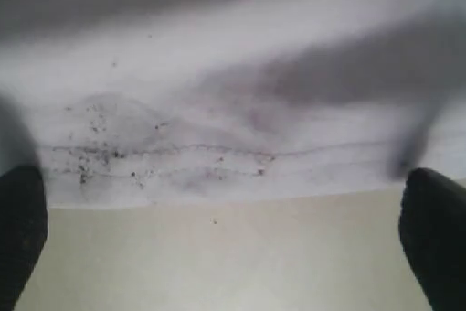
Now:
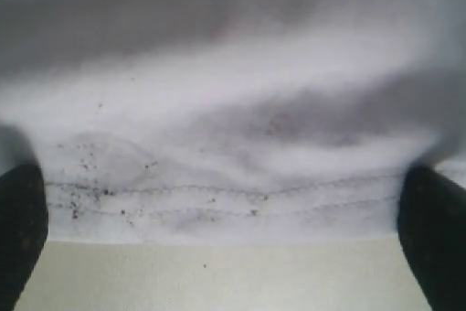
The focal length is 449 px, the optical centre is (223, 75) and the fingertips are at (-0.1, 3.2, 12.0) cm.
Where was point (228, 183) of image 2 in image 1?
[236, 142]
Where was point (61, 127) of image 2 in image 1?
[69, 90]
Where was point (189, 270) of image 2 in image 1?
[199, 224]
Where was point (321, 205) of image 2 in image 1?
[326, 164]
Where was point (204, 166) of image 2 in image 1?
[212, 126]
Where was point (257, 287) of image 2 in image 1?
[266, 236]
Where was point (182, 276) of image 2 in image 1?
[192, 231]
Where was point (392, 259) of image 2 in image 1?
[392, 205]
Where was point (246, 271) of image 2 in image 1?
[255, 222]
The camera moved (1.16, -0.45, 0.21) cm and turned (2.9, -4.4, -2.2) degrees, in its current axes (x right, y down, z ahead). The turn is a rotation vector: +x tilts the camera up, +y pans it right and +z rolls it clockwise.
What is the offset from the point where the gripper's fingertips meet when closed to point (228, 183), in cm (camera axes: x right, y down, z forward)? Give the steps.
Same point in image 1: (236, 142)
Lens distortion: small
Corrected for the turn = (236, 142) rotated by (-2.9, 4.4, 2.2) degrees = (268, 167)
Disparity in x = 268 - 228 = 40 px
Pixels from centre = 268 - 223 = 45 px
Depth = (focal length * move right - pixels from centre * move ahead) / disparity = (449 * 1.16 - 45 * 0.21) / 40 = (520.84 - 9.45) / 40 = 511.39 / 40 = 12.8 cm
Right of the camera = (x - centre x) * depth / focal length = (228 - 223) * 12.8 / 449 = 0.1 cm
Down from the camera = (y - centre y) * depth / focal length = (183 - 75) * 12.8 / 449 = 3.1 cm
From the fingertips = (right, down, depth) - fingertips = (0.1, 3.1, 12.8) - (-0.1, 3.2, 12.0) = (0.2, -0.1, 0.8) cm
Between the fingers? maybe
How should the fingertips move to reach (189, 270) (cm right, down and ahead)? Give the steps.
Same point in image 1: (199, 224)
Lens distortion: small
Corrected for the turn = (199, 224) rotated by (-2.9, 4.4, 2.2) degrees = (227, 249)
Disparity in x = 227 - 189 = 38 px
Pixels from centre = 227 - 223 = 4 px
Depth = (focal length * move right - pixels from centre * move ahead) / disparity = (449 * 1.16 - 4 * 0.21) / 38 = (520.84 - 0.84) / 38 = 520 / 38 = 13.7 cm
Right of the camera = (x - centre x) * depth / focal length = (189 - 223) * 13.7 / 449 = -1.0 cm
Down from the camera = (y - centre y) * depth / focal length = (270 - 75) * 13.7 / 449 = 5.9 cm
From the fingertips = (right, down, depth) - fingertips = (-1.0, 5.9, 13.7) - (-0.1, 3.2, 12.0) = (-0.9, 2.7, 1.7) cm
Between the fingers? no
